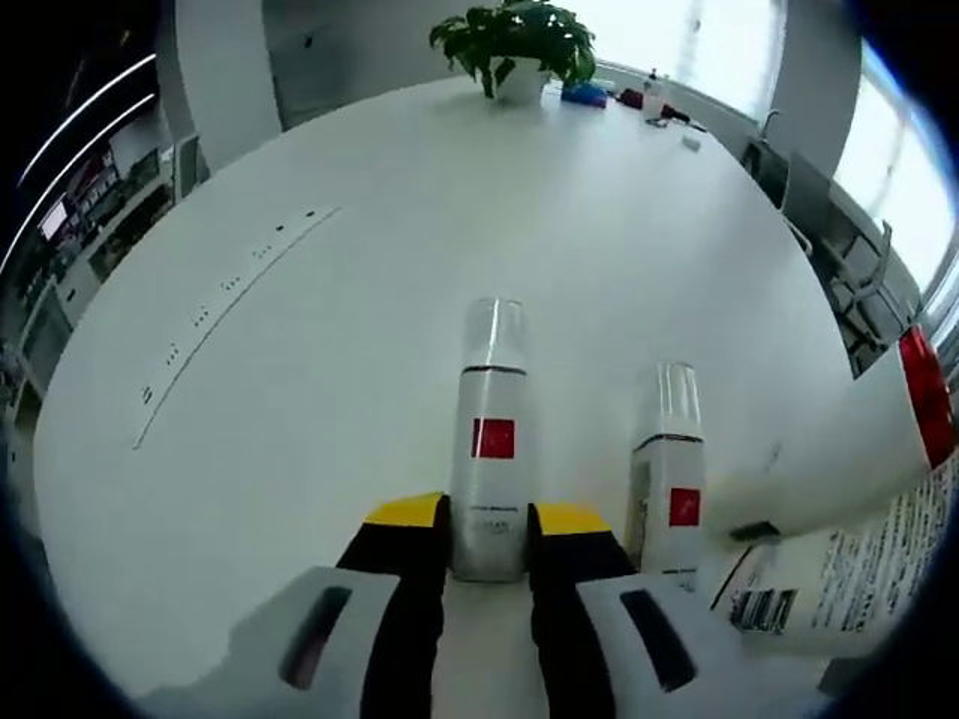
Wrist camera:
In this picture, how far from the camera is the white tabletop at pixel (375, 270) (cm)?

20.8

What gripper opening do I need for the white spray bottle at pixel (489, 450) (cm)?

2.7

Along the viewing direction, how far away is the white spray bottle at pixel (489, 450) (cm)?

10.9

